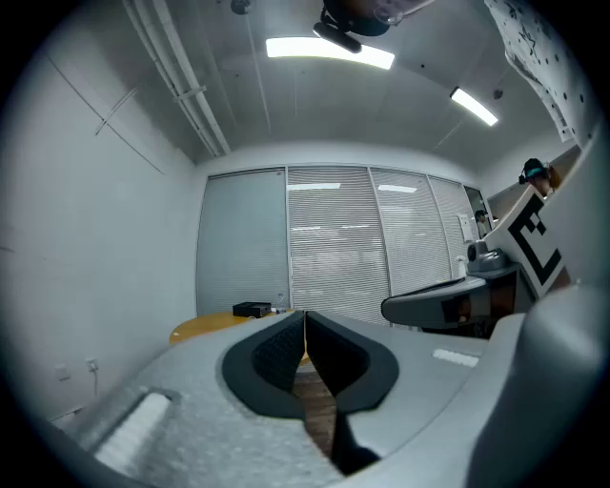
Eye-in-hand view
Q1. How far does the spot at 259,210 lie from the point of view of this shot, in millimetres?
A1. 1606 mm.

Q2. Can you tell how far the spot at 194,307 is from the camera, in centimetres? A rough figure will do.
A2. 131 cm.

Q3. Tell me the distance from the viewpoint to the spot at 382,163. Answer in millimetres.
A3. 1840 mm.

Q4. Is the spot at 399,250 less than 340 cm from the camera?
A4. Yes.

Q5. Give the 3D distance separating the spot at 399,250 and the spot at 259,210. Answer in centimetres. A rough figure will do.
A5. 174 cm.

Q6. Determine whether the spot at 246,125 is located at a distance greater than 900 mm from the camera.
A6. Yes.

